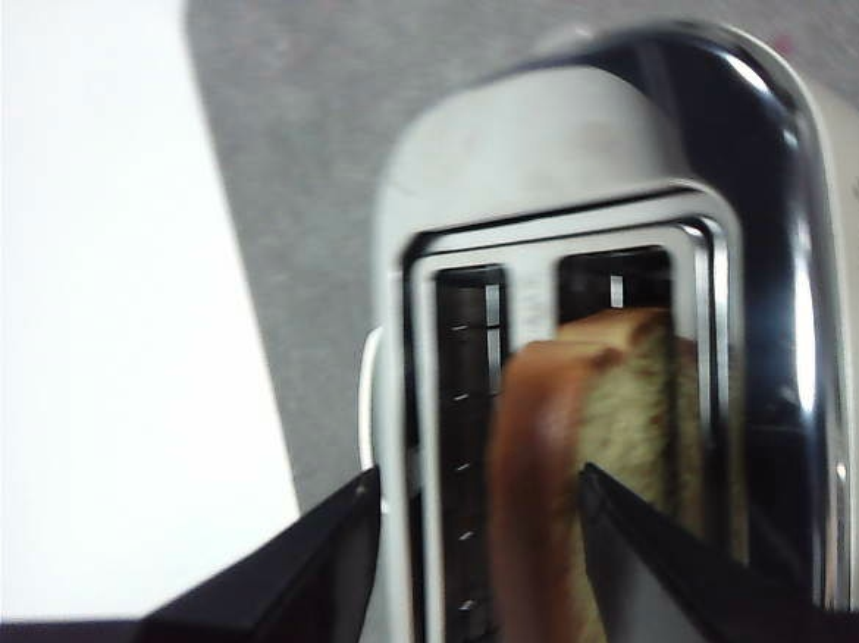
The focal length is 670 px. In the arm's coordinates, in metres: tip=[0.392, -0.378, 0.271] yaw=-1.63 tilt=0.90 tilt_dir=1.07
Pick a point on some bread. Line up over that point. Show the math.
Bread: pixel (585, 395)
Going straight down, the gripper lands at: (557, 496)
Offset right in the picture ≈ 0.001 m
Offset up in the picture ≈ 0.020 m
Picture right, in the arm's axes = (cos(yaw), sin(yaw)) = (cos(-1.63), sin(-1.63)) = (-0.059, -0.998)
Picture up, in the arm's axes = (-sin(yaw), cos(yaw)) = (0.998, -0.059)
Move = offset right × picture right + offset up × picture up = 0.001 × (-0.059, -0.998) + 0.020 × (0.998, -0.059) = (0.020, -0.002) m
Target = tip + move = (0.392, -0.378) + (0.020, -0.002) = (0.412, -0.380) m
Length of the move = √(0.020² + (-0.002)²) = 0.02010 m
Lined up before moving (within 0.02 m)? 0.02010 ≥ 0.02, so no
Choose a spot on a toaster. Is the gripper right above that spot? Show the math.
Toaster: pixel (657, 165)
Going straight down, the gripper lands at: (557, 496)
Offset right in the picture ≈ -0.002 m
Offset up in the picture ≈ 0.075 m
Picture right, in the arm's axes = (cos(yaw), sin(yaw)) = (cos(-1.63), sin(-1.63)) = (-0.059, -0.998)
Picture up, in the arm's axes = (-sin(yaw), cos(yaw)) = (0.998, -0.059)
Move = offset right × picture right + offset up × picture up = -0.002 × (-0.059, -0.998) + 0.075 × (0.998, -0.059) = (0.075, -0.002) m
Target = tip + move = (0.392, -0.378) + (0.075, -0.002) = (0.467, -0.380) m
Length of the move = √(0.075² + (-0.002)²) = 0.075 m
Lined up (within 0.02 m)? 0.075 ≥ 0.02, so no
